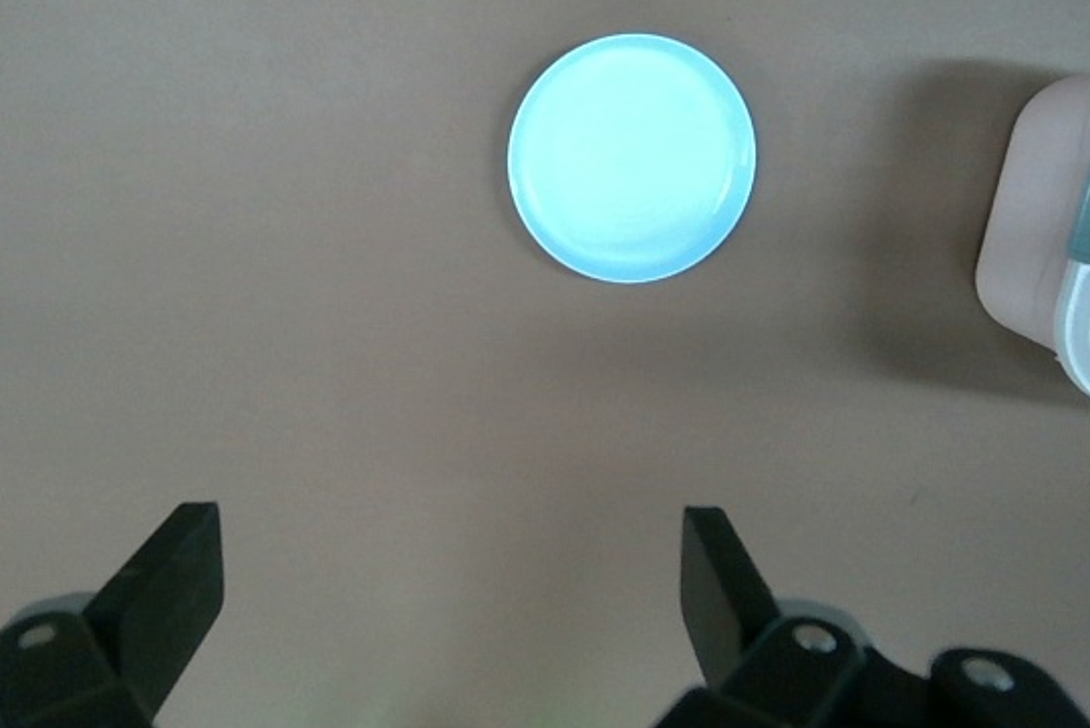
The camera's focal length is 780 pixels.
the blue plate measured width: 18.5 cm
